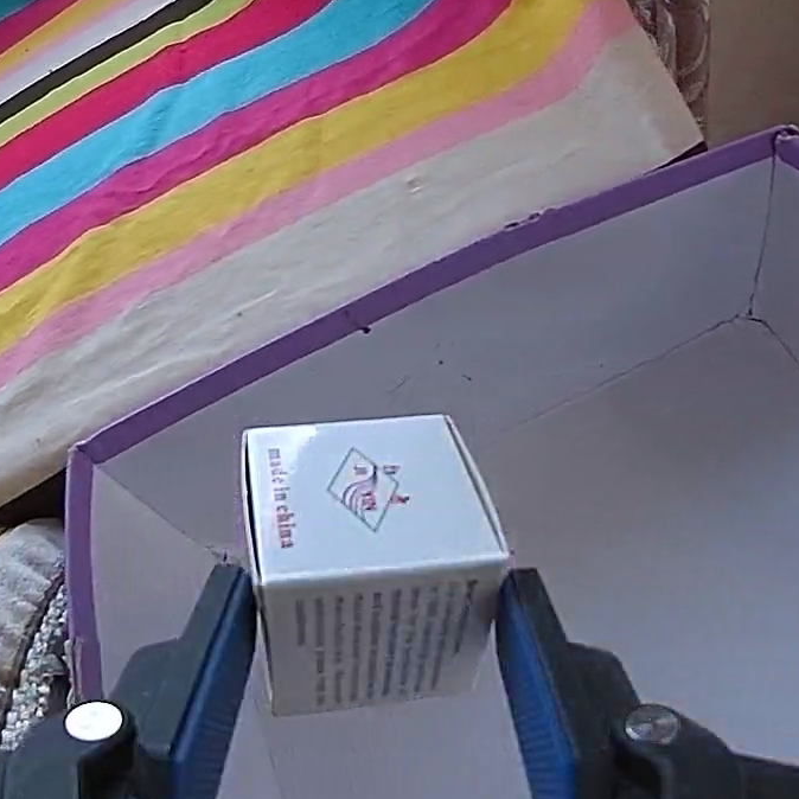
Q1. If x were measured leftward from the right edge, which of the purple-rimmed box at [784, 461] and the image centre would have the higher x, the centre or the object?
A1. The centre.

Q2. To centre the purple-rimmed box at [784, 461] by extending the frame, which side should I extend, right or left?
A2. Right.

